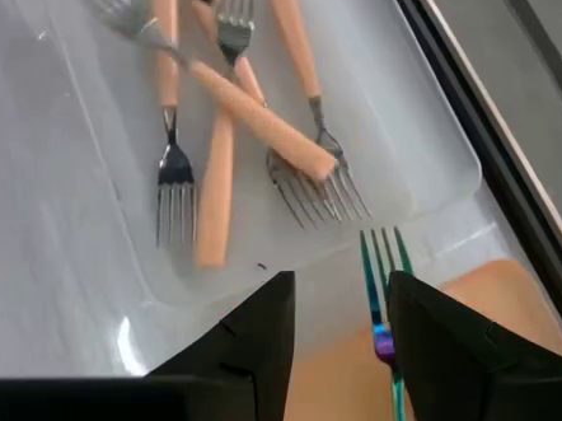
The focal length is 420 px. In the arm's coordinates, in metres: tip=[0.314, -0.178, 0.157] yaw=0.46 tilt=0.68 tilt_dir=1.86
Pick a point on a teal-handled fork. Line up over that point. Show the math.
Teal-handled fork: at (374, 281)
Going straight down, the gripper lands at: (296, 330)
Gap right in the picture ≈ 0.031 m
Gap up in the picture ≈ 0.020 m
Picture right, in the arm's axes = (cos(yaw), sin(yaw)) = (cos(0.46), sin(0.46)) = (0.896, 0.444)
Picture up, in the arm's axes = (-sin(yaw), cos(yaw)) = (-0.444, 0.896)
Move = gap right × picture right + gap up × picture up = 0.031 × (0.896, 0.444) + 0.020 × (-0.444, 0.896) = (0.019, 0.032) m
New position = tip + move = (0.314, -0.178) + (0.019, 0.032) = (0.333, -0.146) m
Length of the move = √(0.019² + 0.032²) = 0.037 m
Lined up to begin with (within 0.02 m)? 0.037 ≥ 0.02, so no
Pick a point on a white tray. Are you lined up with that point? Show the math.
White tray: at (392, 121)
Going straight down, the gripper lands at: (296, 330)
Gap right in the picture ≈ 0.064 m
Gap up in the picture ≈ 0.142 m
Picture right, in the arm's axes = (cos(yaw), sin(yaw)) = (cos(0.46), sin(0.46)) = (0.896, 0.444)
Picture up, in the arm's axes = (-sin(yaw), cos(yaw)) = (-0.444, 0.896)
Move = gap right × picture right + gap up × picture up = 0.064 × (0.896, 0.444) + 0.142 × (-0.444, 0.896) = (-0.006, 0.156) m
New position = tip + move = (0.314, -0.178) + (-0.006, 0.156) = (0.308, -0.022) m
Length of the move = √((-0.006)² + 0.156²) = 0.156 m
Lined up (within 0.02 m)? 0.156 ≥ 0.02, so no
